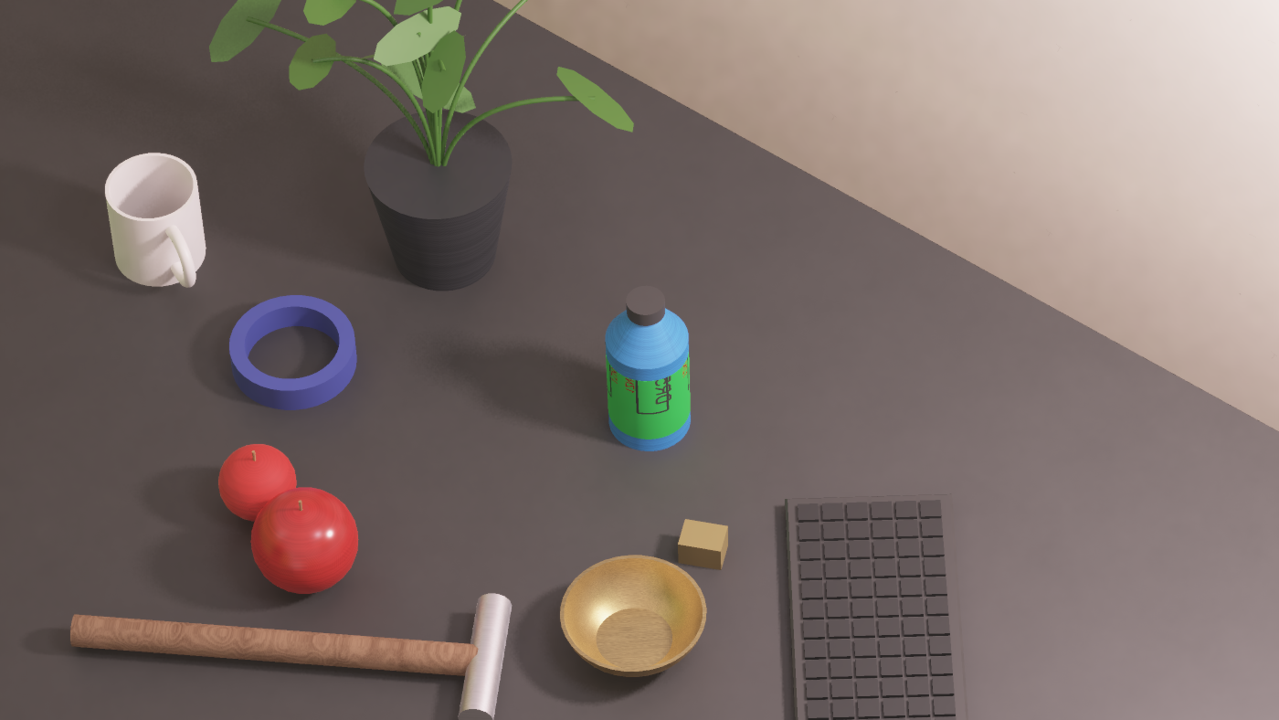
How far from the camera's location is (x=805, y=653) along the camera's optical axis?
3901 millimetres

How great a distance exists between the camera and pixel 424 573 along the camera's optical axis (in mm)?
3981

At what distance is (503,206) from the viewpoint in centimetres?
413.1

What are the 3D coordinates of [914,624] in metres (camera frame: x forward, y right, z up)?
(3.916, 0.210, -0.201)

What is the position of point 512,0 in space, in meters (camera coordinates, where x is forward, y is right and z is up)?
(4.680, -0.116, 0.327)

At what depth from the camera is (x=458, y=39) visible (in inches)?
156.14

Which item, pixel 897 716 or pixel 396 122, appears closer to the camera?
pixel 897 716

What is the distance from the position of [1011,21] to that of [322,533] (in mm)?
747

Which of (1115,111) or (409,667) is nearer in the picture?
(409,667)

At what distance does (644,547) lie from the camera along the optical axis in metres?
3.99

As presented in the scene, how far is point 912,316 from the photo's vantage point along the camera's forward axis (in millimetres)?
4139

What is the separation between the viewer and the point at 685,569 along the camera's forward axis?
3977 millimetres

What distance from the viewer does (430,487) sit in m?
4.04

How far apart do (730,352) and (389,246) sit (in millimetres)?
291

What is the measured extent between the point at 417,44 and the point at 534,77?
36.9cm

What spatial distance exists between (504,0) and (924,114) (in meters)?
0.49

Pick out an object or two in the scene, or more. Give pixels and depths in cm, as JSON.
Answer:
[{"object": "bottle", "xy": [648, 373], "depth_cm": 398.2}, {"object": "hammer", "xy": [324, 648], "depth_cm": 390.7}]
